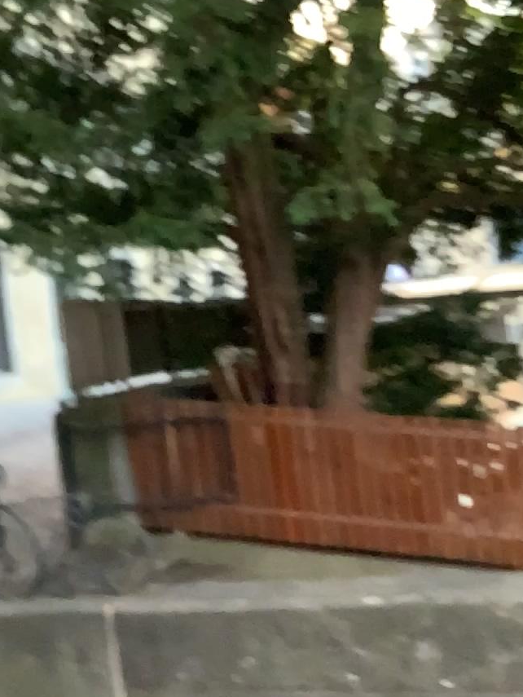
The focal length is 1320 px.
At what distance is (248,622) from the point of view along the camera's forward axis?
4817mm

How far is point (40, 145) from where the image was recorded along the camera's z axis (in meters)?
4.90

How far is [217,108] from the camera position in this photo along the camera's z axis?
4.79 metres

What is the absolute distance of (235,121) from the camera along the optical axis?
188 inches
